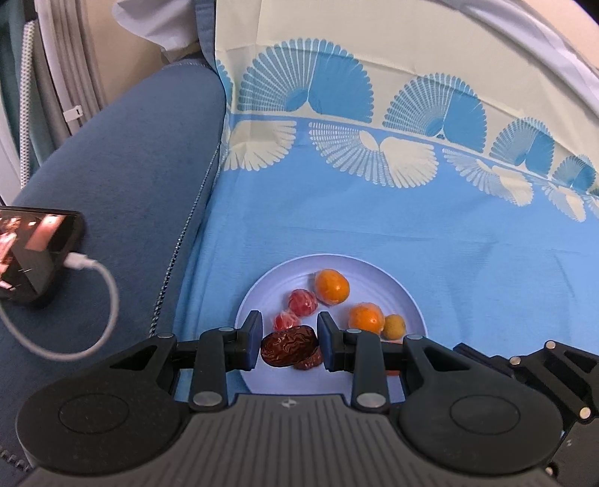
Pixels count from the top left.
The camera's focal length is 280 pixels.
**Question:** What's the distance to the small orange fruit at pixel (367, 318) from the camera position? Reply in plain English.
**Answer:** The small orange fruit at pixel (367, 318) has a depth from the camera of 26.1cm.

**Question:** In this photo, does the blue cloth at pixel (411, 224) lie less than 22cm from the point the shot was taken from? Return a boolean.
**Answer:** false

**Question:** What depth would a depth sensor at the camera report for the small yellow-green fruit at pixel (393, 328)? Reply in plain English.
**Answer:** As far as I can tell, the small yellow-green fruit at pixel (393, 328) is 26.8cm from the camera.

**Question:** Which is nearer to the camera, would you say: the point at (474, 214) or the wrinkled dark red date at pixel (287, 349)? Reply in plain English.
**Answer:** Between the point at (474, 214) and the wrinkled dark red date at pixel (287, 349), the one more in the foreground is the wrinkled dark red date at pixel (287, 349).

